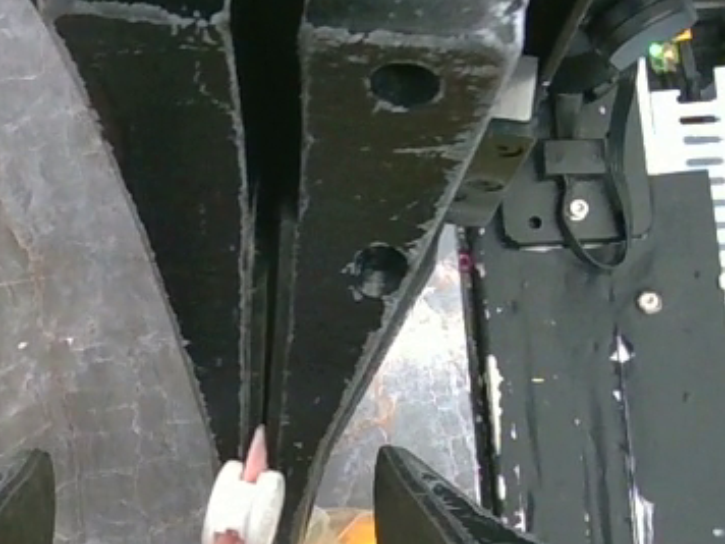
Let me know the depth of the spot at (286, 451). Answer in centimeters. Number only.
Answer:
14.0
Does the white slider at (243, 510) sit beyond the 8 cm mark from the camera?
Answer:
Yes.
Which one is farther, camera-wise: the spot at (125, 540) or the spot at (477, 526)?
Answer:
spot at (125, 540)
Find which of the spot at (418, 115) and the spot at (271, 532) lies farther from the camera.
Answer:
spot at (271, 532)
Please tell me whether the spot at (487, 137) or the spot at (141, 483) is farther from the camera.
Answer:
spot at (141, 483)
